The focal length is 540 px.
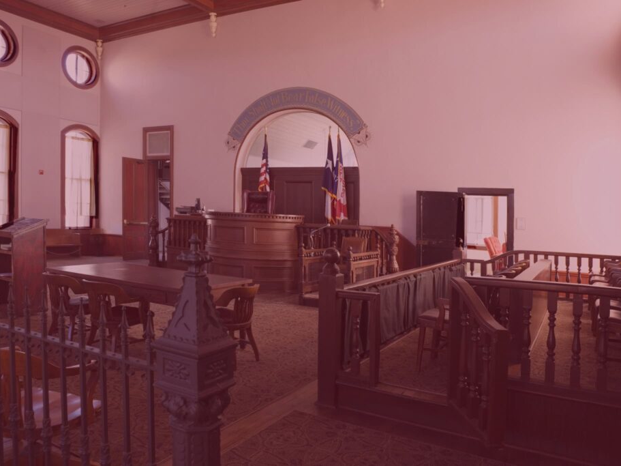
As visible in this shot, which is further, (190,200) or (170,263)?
(190,200)

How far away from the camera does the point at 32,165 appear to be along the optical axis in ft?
40.3

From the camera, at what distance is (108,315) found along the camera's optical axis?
14.9 feet

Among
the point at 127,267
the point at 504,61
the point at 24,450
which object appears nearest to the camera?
the point at 24,450

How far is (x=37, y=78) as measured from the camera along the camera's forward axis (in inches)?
485

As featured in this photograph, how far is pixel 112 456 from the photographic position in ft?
9.51

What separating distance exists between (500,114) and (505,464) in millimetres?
7161

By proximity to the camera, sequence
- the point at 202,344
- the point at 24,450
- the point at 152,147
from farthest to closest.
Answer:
1. the point at 152,147
2. the point at 24,450
3. the point at 202,344

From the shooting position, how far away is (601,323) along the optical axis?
2.88 metres

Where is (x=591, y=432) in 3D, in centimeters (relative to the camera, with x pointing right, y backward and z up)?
(149, -288, -106)

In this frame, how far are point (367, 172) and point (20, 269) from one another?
623cm

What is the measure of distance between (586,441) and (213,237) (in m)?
6.85

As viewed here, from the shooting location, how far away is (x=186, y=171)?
12372mm

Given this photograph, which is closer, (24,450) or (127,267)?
(24,450)

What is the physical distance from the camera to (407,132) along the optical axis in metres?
9.76

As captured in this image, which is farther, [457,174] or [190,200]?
[190,200]

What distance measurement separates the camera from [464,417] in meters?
3.13

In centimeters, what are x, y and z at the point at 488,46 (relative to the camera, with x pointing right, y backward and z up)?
(298, -904, 313)

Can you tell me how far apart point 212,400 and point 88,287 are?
3.06 meters

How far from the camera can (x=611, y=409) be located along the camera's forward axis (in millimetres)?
2832

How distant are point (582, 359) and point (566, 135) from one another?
4.98 m

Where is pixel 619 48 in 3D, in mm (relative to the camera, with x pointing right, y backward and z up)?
(4602, -8065, 2744)

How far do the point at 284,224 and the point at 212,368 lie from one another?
7.03m
